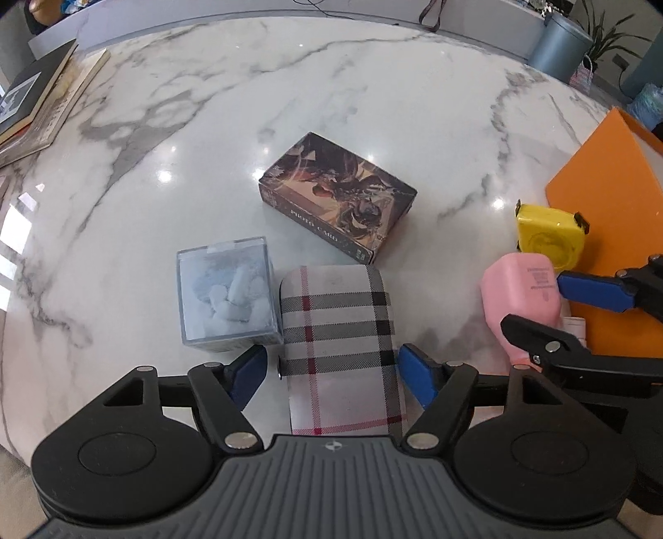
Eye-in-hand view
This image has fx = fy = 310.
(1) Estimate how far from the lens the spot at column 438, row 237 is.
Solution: 8.1 inches.
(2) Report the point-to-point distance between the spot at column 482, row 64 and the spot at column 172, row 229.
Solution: 16.7 inches.
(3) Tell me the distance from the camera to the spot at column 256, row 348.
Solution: 5.4 inches.
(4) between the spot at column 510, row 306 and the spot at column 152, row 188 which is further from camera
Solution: The spot at column 152, row 188.
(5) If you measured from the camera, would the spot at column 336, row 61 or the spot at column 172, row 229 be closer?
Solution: The spot at column 172, row 229.
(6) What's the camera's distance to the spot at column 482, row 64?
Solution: 12.3 inches.
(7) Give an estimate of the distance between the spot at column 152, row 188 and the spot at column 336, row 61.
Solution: 9.1 inches.
